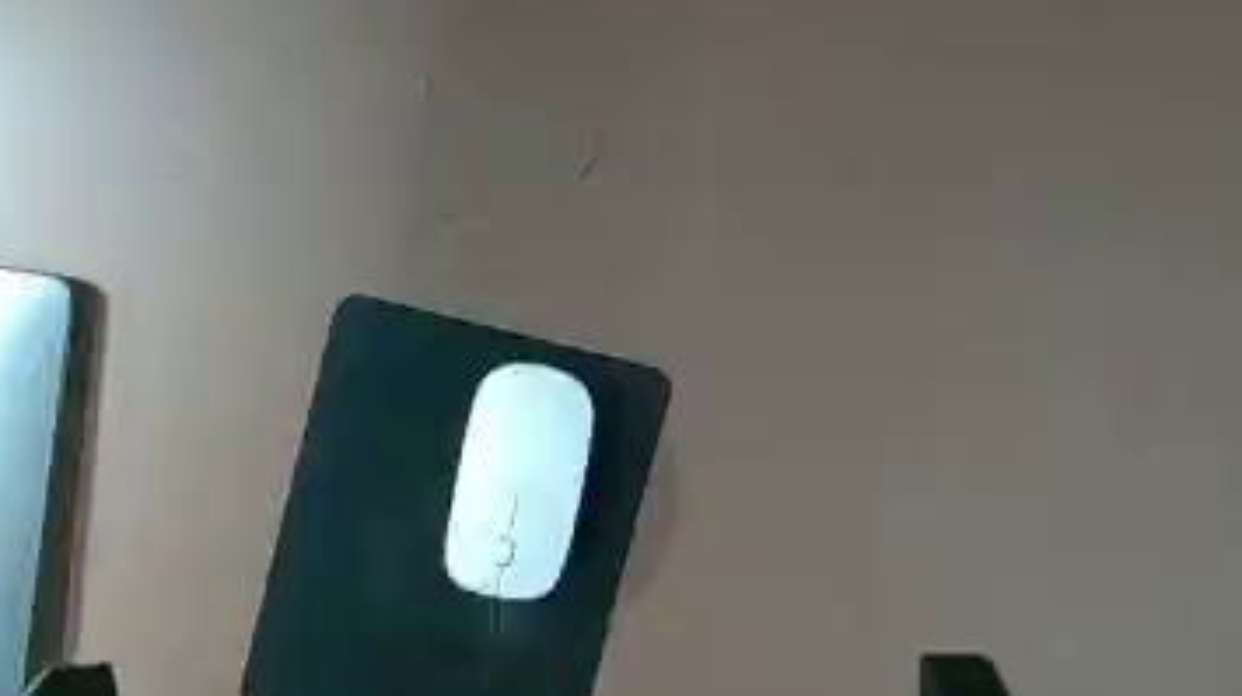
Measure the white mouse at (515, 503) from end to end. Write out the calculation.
True span ≈ 10.9 cm
Edge pixels: (497, 595), (542, 369)
Span in the image = √((542 - 497)² + (595 - 369)²) = 230 px
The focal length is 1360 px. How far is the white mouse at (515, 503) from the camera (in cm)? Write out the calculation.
Distance = focal length · true span / span in the image = 1360 · 10.9 / 230 = 64.5 cm
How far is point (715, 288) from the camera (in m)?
0.647
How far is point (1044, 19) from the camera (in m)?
0.646
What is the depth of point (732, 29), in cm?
63.9
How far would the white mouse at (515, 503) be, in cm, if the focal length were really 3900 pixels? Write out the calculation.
Distance = focal length · true span / span in the image = 3900 · 10.9 / 230 = 184.8 cm
